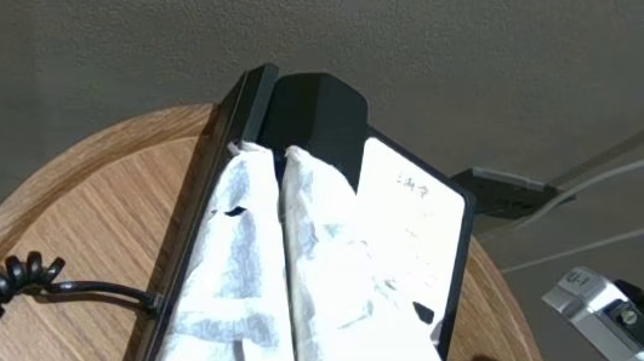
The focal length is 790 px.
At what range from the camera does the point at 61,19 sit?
497 mm

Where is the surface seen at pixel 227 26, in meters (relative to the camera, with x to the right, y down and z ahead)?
(-0.064, -0.103, 0.532)

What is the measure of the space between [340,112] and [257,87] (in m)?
0.04

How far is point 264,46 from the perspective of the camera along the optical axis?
1.855 feet

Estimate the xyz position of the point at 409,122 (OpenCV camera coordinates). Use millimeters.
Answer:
(74, -50, 719)

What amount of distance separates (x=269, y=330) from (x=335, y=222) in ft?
0.09

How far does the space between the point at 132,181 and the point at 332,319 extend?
319 millimetres

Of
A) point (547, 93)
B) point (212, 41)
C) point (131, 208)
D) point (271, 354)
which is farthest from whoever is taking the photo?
point (547, 93)

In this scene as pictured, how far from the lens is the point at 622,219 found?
1068 millimetres

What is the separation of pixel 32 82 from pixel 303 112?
0.28m

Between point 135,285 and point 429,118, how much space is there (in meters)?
0.39

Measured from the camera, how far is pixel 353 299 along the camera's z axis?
101mm

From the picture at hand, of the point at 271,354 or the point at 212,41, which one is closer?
the point at 271,354

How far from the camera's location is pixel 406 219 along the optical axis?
1.429 feet

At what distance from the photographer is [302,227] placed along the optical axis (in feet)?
0.38

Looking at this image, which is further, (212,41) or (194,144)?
(212,41)

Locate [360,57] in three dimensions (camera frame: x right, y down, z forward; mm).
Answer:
(27, -90, 598)

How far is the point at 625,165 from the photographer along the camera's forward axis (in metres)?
0.86

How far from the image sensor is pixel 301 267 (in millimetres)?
106

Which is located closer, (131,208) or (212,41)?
(131,208)

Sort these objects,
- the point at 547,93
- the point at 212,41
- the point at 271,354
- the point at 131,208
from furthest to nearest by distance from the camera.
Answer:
the point at 547,93 → the point at 212,41 → the point at 131,208 → the point at 271,354

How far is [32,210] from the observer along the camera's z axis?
361mm

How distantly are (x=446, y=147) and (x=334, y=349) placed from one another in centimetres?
69.7
